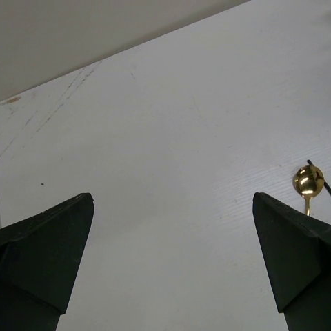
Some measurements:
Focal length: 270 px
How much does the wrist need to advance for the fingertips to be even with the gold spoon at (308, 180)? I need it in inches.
6.0
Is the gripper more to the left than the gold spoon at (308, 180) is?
Yes
